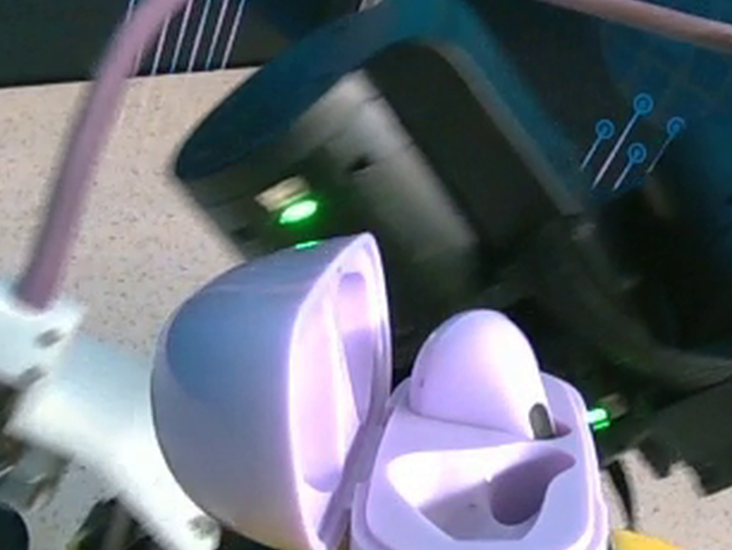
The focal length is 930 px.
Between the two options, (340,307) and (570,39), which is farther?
(570,39)

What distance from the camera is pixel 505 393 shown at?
0.284 ft

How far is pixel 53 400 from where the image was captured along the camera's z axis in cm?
21.9

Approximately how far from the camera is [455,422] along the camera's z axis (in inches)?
3.40

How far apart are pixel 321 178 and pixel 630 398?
77 millimetres

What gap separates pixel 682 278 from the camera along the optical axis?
0.190m

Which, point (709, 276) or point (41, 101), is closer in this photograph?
point (709, 276)

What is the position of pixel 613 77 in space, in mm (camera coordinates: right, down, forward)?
(216, -172, 790)

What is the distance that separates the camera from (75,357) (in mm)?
238

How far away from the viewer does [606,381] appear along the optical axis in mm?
193

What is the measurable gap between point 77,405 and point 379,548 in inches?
6.61

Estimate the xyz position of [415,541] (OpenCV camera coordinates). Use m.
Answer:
(0.004, 0.019, 0.068)

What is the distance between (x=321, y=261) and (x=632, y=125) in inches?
29.68

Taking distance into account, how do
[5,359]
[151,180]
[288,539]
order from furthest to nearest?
[151,180], [5,359], [288,539]

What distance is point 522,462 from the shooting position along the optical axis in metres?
0.080

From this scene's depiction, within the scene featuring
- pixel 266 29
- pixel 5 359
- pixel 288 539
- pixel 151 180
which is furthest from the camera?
pixel 266 29

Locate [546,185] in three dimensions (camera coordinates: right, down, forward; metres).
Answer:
(0.036, -0.018, 0.182)

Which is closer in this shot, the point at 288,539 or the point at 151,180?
the point at 288,539

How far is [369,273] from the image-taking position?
0.098 metres

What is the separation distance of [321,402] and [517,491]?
0.061 feet

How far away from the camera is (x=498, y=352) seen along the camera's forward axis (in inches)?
3.46

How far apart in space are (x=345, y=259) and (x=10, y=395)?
0.148m

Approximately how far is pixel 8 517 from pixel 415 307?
0.285 metres
